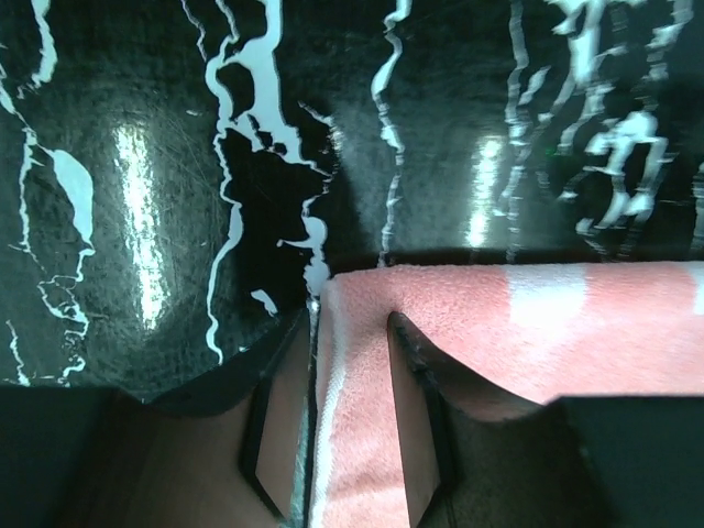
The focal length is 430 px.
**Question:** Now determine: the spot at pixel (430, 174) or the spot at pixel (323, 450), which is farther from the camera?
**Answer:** The spot at pixel (323, 450).

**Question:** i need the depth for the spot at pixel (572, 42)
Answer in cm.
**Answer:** ~13.4 centimeters.

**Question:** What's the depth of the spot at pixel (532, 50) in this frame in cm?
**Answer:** ~13.2 centimeters.

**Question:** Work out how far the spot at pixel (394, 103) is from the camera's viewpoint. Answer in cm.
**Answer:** ~13.0 centimeters.

